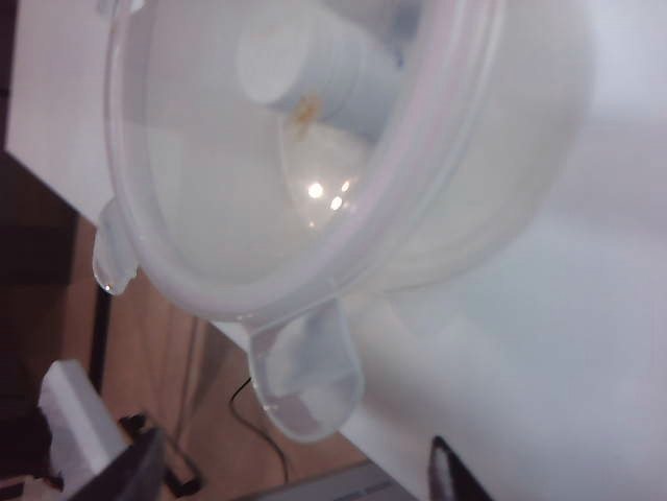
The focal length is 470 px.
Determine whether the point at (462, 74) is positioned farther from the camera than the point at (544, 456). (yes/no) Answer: No.
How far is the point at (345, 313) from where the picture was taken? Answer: Roughly 0.207 meters.
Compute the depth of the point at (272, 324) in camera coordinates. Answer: Roughly 0.116 meters.
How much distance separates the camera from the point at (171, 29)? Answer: Roughly 0.188 meters.
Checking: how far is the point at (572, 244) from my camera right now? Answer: Roughly 0.142 meters.
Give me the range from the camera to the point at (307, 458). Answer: Roughly 1.168 meters.
